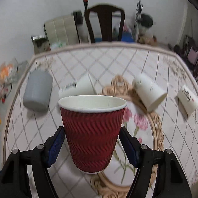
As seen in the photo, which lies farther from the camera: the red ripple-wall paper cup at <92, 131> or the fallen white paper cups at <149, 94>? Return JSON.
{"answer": "fallen white paper cups"}
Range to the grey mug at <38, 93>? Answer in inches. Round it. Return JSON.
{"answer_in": 8}
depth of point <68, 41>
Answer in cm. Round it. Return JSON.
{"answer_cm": 98}
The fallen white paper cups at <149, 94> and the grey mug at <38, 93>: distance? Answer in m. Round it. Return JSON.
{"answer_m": 0.27}
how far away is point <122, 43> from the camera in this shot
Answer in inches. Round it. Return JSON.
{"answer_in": 16}
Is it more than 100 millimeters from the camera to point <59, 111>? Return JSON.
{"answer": true}
